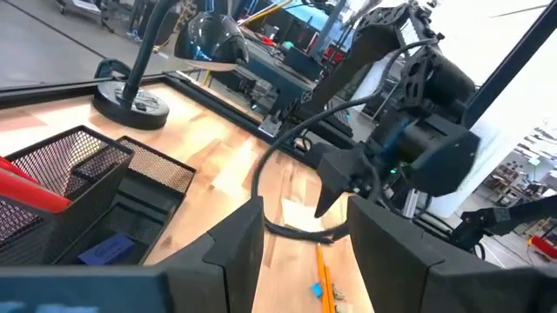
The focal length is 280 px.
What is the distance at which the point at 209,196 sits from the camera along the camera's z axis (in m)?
0.433

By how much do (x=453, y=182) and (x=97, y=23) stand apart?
415.2 centimetres

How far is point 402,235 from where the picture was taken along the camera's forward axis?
0.072 m

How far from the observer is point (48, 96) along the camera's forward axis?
416 mm

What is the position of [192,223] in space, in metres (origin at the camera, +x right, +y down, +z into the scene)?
(-0.115, 0.083, 0.367)

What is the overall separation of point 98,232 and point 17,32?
302.0 cm

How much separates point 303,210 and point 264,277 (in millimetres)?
198

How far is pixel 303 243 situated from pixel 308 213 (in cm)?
9.5

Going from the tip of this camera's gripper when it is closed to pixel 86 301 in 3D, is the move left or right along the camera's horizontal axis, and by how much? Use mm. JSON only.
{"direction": "left", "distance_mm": 35}

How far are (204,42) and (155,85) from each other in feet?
0.974

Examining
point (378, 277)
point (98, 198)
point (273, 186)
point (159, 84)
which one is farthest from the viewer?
point (159, 84)

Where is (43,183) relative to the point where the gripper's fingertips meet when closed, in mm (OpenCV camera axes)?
(-194, 0, 106)

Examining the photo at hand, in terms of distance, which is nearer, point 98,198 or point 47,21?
point 98,198

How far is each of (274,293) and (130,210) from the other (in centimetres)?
19.3

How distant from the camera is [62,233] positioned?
0.198 m

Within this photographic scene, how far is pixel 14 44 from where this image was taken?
2.113 meters

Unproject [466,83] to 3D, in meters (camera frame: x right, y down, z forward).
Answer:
(0.195, -0.080, 0.295)

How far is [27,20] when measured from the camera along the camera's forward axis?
2.525 meters

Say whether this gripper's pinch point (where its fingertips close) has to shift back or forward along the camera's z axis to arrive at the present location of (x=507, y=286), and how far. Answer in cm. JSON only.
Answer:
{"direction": "back", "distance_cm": 7.0}

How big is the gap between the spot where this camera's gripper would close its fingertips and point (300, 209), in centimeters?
43.1

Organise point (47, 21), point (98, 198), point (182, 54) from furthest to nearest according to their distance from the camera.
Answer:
point (47, 21) → point (182, 54) → point (98, 198)

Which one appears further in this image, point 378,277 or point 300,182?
point 300,182

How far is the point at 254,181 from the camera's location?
0.530 m

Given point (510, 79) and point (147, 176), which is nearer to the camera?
point (147, 176)

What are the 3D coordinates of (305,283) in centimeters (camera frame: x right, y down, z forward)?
(3.2, 16.8, 38.1)

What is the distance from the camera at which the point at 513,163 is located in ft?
13.065

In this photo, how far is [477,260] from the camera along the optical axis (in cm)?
5.9
